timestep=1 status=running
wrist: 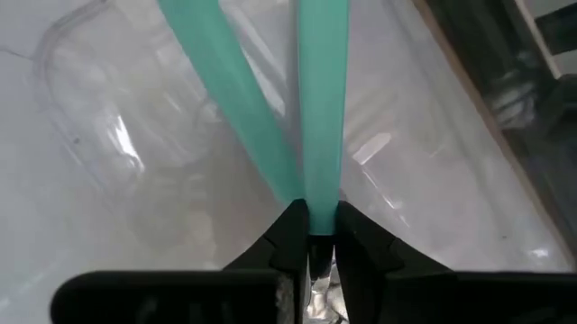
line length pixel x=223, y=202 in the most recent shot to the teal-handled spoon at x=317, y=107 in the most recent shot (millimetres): 54
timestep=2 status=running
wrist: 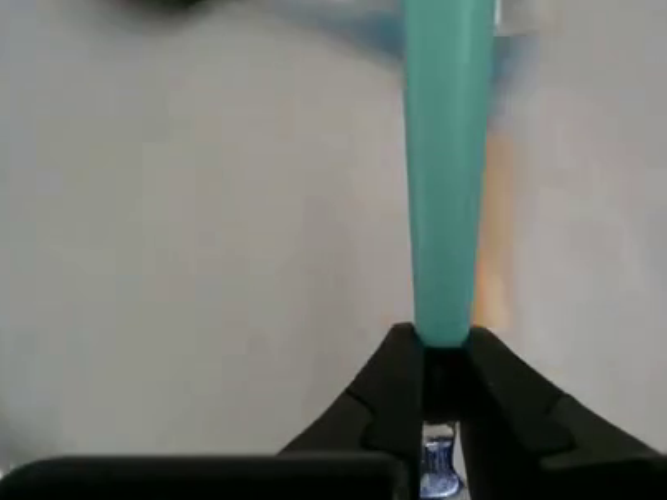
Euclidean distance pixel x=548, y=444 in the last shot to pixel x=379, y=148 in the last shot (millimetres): 185
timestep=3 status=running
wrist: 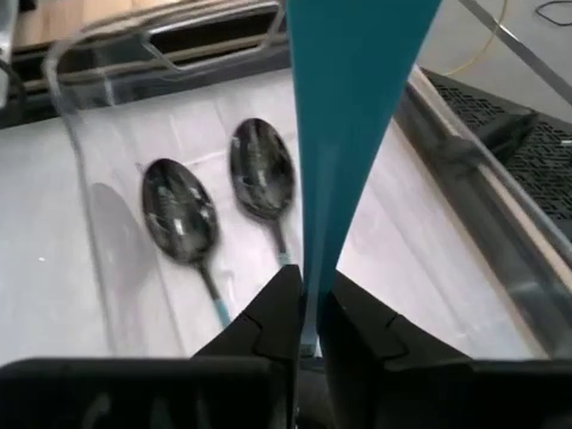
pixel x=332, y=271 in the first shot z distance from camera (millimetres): 113
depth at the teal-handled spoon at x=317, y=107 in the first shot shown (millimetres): 108
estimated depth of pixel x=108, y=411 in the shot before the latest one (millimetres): 215
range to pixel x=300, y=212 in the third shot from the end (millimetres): 92
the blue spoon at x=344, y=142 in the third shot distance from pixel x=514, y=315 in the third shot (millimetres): 218
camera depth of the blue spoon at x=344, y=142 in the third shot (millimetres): 62
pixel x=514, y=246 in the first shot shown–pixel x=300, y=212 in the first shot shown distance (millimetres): 136
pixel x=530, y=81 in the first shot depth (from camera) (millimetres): 138
